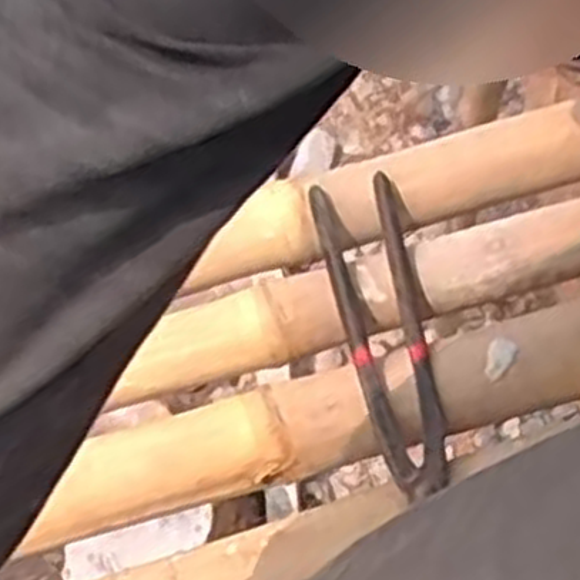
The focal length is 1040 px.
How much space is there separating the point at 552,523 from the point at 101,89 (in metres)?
0.154

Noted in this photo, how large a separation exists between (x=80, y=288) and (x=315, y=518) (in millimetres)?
361

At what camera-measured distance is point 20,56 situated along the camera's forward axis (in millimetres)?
241

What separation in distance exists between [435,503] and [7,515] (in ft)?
0.407

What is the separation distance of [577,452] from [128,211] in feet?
0.441

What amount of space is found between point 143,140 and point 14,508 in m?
0.121

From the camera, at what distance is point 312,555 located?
0.590 m

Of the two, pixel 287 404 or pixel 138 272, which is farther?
pixel 287 404

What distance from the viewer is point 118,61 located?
0.788ft

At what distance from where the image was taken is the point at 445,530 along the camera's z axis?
29.5 centimetres

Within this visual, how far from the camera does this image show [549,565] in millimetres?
259

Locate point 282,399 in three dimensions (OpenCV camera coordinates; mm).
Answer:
(-4, 65, 612)

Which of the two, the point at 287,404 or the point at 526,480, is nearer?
the point at 526,480

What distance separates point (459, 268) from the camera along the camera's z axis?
64.1 centimetres

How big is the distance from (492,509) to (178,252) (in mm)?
111

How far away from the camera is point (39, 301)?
26.0 centimetres

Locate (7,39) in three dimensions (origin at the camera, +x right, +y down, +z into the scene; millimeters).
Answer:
(-61, -54, 241)

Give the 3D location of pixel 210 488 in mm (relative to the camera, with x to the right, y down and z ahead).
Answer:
(-47, 116, 606)

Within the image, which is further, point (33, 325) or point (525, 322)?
point (525, 322)

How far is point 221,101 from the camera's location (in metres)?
0.243

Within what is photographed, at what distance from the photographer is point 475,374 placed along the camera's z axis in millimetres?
607
